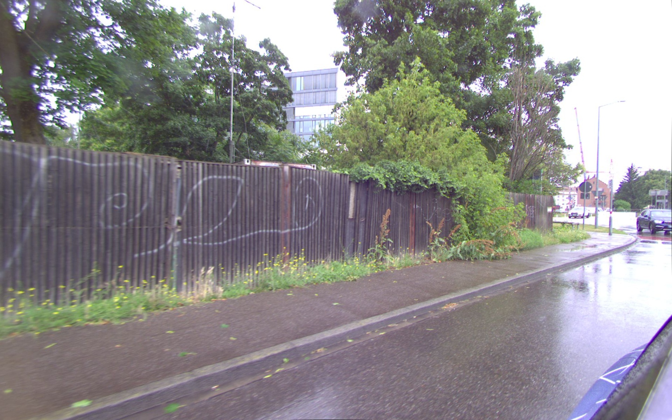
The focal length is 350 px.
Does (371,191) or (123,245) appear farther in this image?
(371,191)

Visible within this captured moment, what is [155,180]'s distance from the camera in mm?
4767

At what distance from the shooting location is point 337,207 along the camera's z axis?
7.23m

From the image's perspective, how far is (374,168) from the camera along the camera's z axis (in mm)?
7694

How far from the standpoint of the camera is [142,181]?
468 centimetres

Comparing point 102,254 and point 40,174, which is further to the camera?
point 102,254

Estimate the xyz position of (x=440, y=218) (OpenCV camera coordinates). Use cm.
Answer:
(312, 36, 995)

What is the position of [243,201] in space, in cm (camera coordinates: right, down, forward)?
(-147, -7, 580)

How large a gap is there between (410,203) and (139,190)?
6.35 meters

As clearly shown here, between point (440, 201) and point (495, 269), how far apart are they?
2.39 m

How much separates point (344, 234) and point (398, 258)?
1.99 meters

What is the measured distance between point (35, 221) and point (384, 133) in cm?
1020

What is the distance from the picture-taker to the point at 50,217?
4.12m

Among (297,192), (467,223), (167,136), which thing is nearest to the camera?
(297,192)

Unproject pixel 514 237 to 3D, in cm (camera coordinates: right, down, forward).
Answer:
(543, 89, 1033)

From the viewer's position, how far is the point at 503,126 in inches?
646

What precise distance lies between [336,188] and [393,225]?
2161 mm

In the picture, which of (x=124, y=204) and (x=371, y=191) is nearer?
(x=124, y=204)

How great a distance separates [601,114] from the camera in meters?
27.7

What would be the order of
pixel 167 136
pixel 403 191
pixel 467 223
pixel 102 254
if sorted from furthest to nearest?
pixel 167 136 → pixel 467 223 → pixel 403 191 → pixel 102 254

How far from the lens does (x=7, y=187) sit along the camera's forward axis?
3.89m

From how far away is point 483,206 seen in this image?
1051 cm

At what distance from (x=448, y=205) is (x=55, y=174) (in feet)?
29.9
